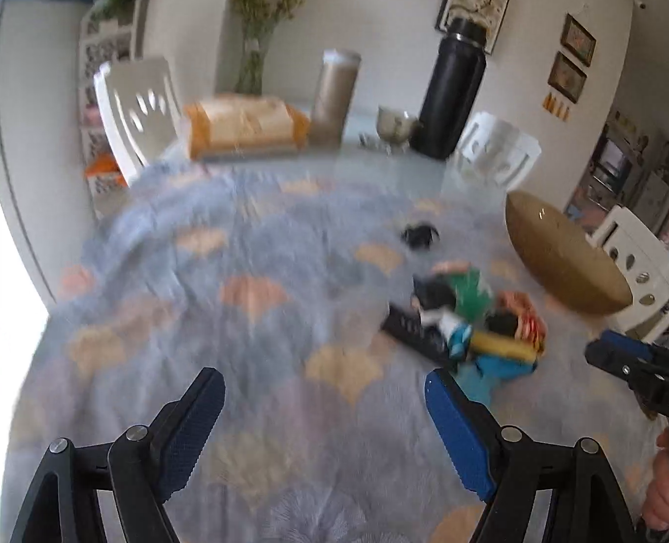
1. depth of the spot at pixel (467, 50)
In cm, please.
It's about 49 centimetres away.
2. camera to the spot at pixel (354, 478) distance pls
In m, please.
The depth is 0.14 metres.
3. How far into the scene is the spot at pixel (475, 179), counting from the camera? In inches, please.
About 25 inches from the camera.
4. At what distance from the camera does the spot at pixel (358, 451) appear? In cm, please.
Looks like 15 centimetres.
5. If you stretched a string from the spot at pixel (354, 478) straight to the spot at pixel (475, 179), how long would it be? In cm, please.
The distance is about 69 centimetres.
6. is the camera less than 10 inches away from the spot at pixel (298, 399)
Yep.
